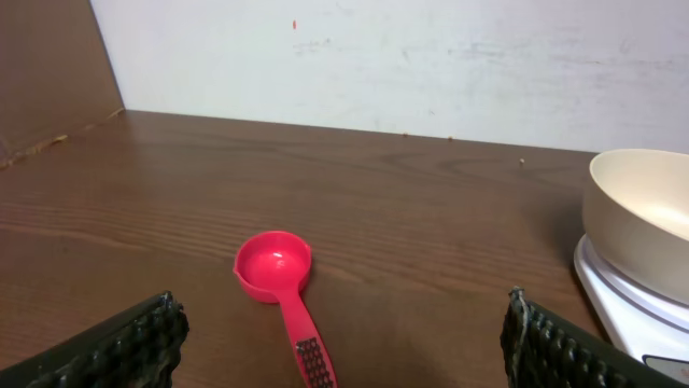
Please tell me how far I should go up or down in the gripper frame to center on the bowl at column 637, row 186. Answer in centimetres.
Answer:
down 7
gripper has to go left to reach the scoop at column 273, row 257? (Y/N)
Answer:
Y.
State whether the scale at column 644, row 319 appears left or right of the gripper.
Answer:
right
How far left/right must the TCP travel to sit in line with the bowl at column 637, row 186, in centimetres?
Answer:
right 29
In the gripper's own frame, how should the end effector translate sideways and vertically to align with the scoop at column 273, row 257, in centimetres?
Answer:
left 7, down 12
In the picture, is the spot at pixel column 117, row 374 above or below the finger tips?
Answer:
Below.
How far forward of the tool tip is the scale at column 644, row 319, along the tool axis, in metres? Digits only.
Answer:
0.13
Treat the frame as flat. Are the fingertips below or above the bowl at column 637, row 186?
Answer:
Below.
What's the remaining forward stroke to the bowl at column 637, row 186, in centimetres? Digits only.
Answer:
24
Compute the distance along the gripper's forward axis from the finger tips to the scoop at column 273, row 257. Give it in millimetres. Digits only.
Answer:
195
